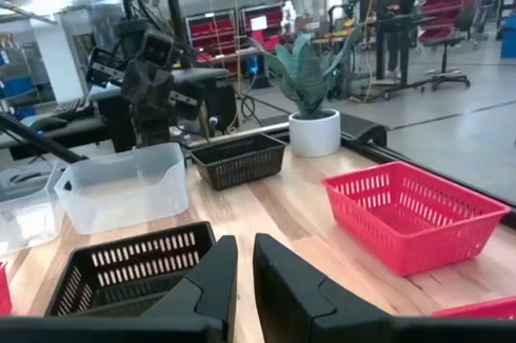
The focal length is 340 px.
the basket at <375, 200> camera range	17.7 inches
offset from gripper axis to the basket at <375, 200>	Right: 8.1 inches, then down: 4.4 inches
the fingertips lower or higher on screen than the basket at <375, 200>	Lower
